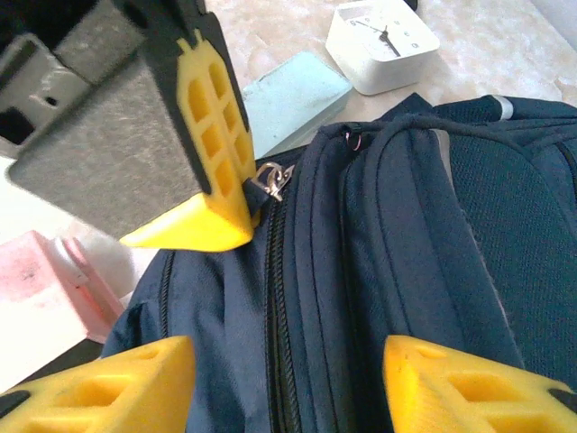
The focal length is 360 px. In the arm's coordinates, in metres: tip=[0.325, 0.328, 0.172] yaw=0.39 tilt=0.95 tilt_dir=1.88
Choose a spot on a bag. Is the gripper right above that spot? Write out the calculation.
Bag: at (424, 221)
Going straight down, the gripper lands at: (287, 359)
Offset right in the image: about 0.046 m
Offset up in the image: about 0.045 m
Image right, in the arm's axes = (cos(yaw), sin(yaw)) = (cos(0.39), sin(0.39)) = (0.925, 0.380)
Image up, in the arm's axes = (-sin(yaw), cos(yaw)) = (-0.380, 0.925)
Move = offset right * image right + offset up * image up = 0.046 * (0.925, 0.380) + 0.045 * (-0.380, 0.925) = (0.025, 0.059) m
Target = tip + move = (0.325, 0.328) + (0.025, 0.059) = (0.350, 0.387) m
Distance to move = sqrt(0.025^2 + 0.059^2) = 0.064 m
Lined up (within 0.02 m)? 0.064 >= 0.02, so no
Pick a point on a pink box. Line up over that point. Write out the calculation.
Pink box: at (60, 310)
Going straight down, the gripper lands at: (287, 359)
Offset right in the image: about -0.112 m
Offset up in the image: about 0.034 m
Image right, in the arm's axes = (cos(yaw), sin(yaw)) = (cos(0.39), sin(0.39)) = (0.925, 0.380)
Image up, in the arm's axes = (-sin(yaw), cos(yaw)) = (-0.380, 0.925)
Move = offset right * image right + offset up * image up = -0.112 * (0.925, 0.380) + 0.034 * (-0.380, 0.925) = (-0.117, -0.011) m
Target = tip + move = (0.325, 0.328) + (-0.117, -0.011) = (0.208, 0.317) m
Distance to move = sqrt((-0.117)^2 + (-0.011)^2) = 0.118 m
Lined up before moving (within 0.02 m)? 0.118 >= 0.02, so no
